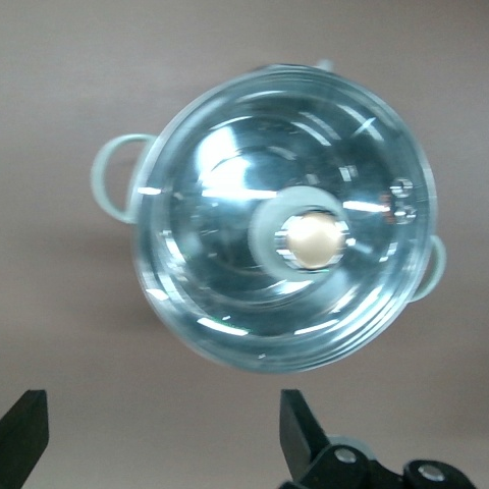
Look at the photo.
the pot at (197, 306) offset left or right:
0.7 inches right.
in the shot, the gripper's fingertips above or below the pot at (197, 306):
Below.
